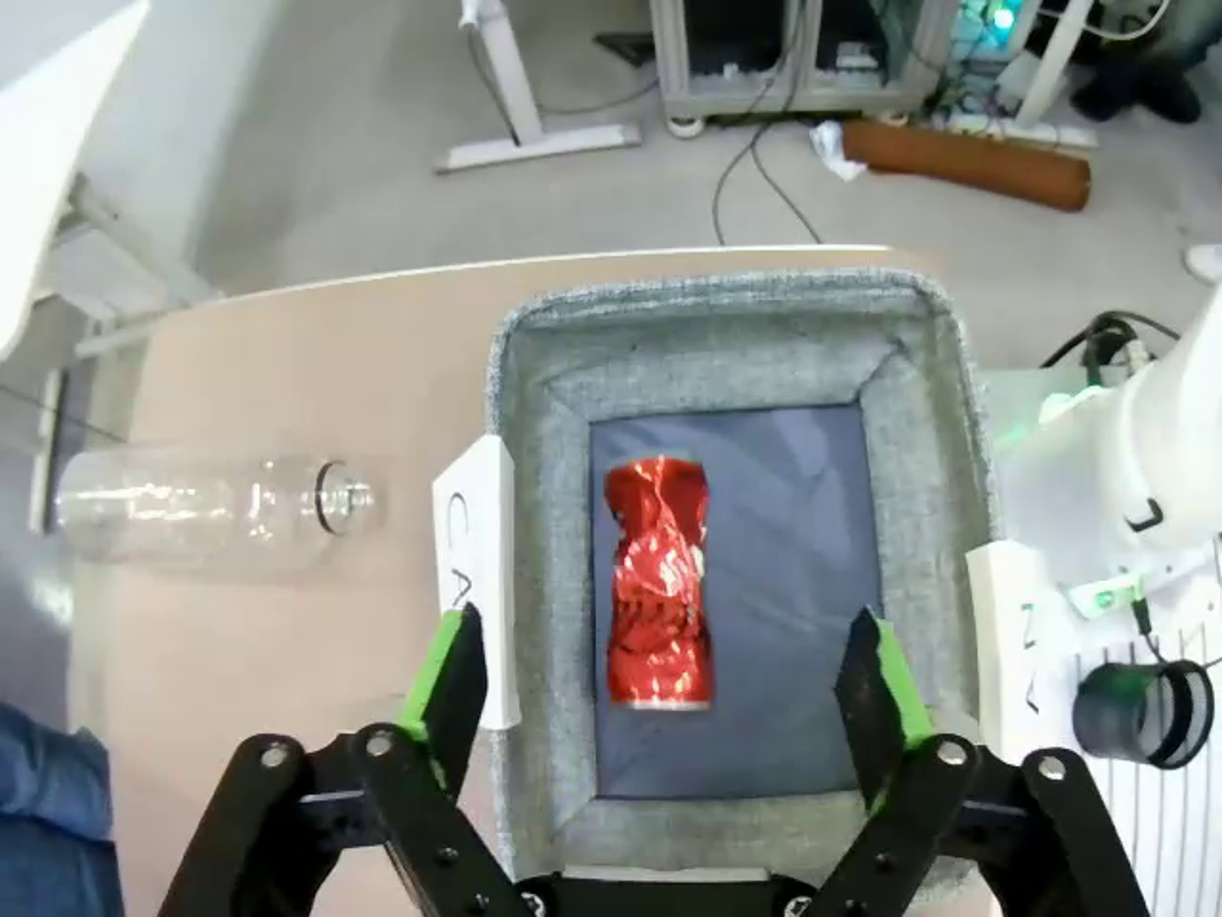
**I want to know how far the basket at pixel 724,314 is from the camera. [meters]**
0.333

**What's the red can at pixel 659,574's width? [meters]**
0.043

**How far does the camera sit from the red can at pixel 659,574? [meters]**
0.328

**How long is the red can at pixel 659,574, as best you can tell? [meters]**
0.118

